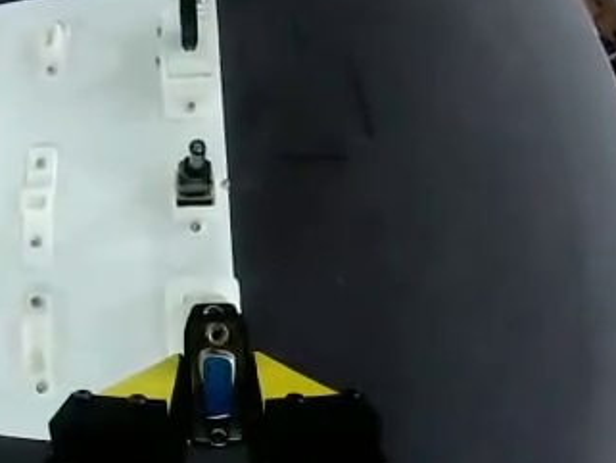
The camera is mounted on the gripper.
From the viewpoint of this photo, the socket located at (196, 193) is 16.7 cm away.
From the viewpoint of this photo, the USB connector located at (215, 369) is 9.7 cm away.
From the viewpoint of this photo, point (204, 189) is 16.6 cm away.
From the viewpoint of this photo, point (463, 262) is 23.5 cm away.
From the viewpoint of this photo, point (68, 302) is 16.3 cm away.
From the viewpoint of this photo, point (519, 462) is 22.8 cm away.
